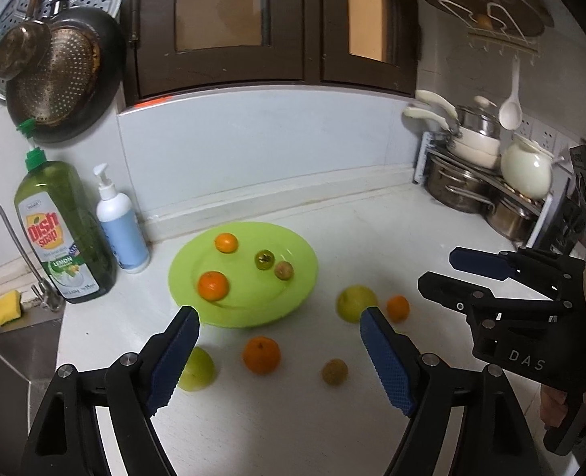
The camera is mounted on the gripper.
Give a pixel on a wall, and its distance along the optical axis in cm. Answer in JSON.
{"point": [140, 148], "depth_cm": 33.2}

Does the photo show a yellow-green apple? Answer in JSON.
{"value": true}

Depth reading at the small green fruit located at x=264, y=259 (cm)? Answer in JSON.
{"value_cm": 35.2}

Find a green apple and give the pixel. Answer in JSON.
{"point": [200, 369]}

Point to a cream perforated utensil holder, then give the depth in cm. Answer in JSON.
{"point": null, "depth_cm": null}

